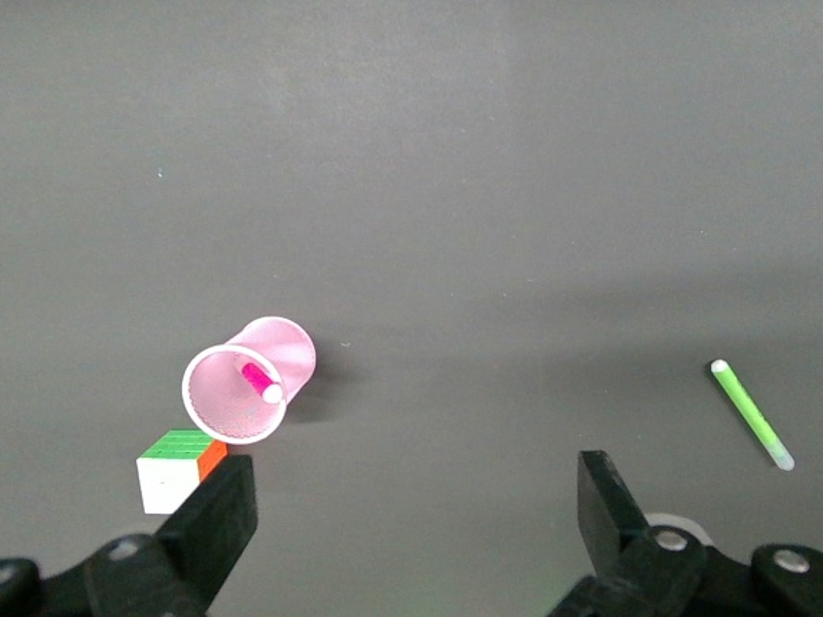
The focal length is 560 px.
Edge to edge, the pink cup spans 8 centimeters.
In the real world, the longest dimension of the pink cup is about 12 centimeters.
